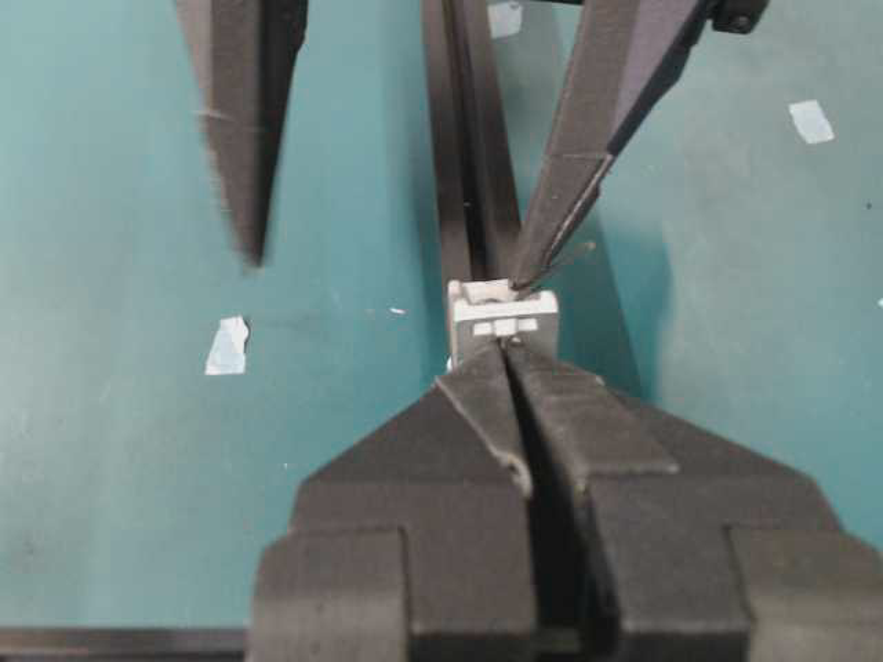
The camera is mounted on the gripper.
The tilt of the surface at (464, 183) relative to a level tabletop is 33°.
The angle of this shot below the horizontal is 54°.
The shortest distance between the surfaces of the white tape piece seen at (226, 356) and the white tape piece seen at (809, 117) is 17.7 cm.
